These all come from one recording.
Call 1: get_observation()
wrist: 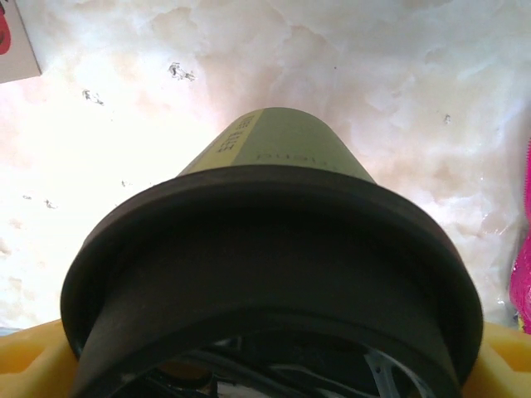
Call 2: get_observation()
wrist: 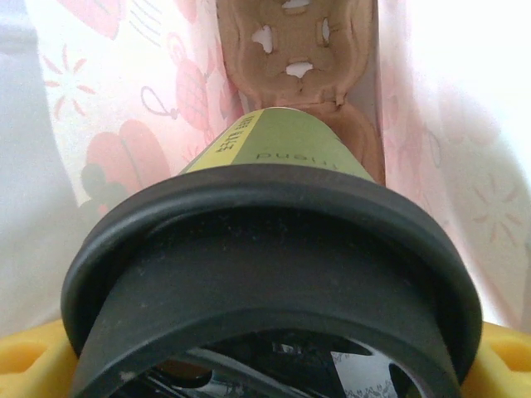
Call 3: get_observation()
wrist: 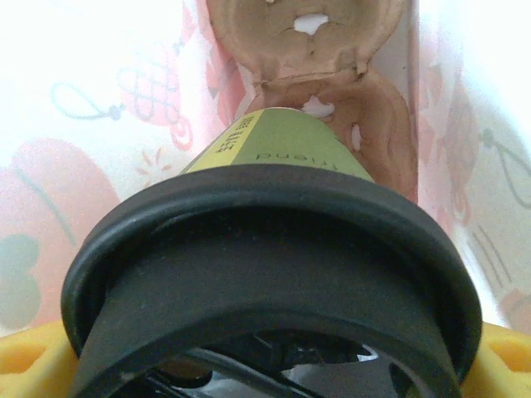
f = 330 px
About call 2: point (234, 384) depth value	0.071 metres.
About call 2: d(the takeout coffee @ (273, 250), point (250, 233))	0.005 metres.
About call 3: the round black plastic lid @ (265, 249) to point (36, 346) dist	0.056 metres.
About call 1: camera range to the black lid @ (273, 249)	0.054 metres.
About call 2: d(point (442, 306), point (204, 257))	0.048 metres.
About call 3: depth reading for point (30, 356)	0.065 metres.
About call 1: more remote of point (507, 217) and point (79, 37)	Point (507, 217).
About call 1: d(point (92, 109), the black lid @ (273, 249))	0.175 metres.
